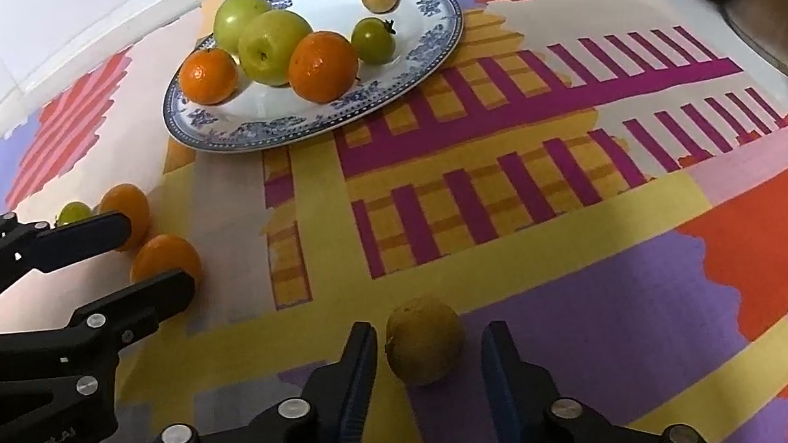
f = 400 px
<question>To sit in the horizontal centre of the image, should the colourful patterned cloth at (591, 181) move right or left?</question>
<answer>left</answer>
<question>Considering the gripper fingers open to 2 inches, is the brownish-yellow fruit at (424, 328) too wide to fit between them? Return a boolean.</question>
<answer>false</answer>
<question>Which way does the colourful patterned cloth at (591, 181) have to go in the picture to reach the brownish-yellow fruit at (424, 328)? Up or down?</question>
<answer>down</answer>
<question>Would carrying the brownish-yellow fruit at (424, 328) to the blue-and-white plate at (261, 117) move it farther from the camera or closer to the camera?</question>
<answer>farther</answer>
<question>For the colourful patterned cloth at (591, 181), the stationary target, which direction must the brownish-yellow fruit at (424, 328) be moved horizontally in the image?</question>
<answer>right</answer>
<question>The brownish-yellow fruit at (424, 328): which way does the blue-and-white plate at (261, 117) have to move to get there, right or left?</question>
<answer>right</answer>
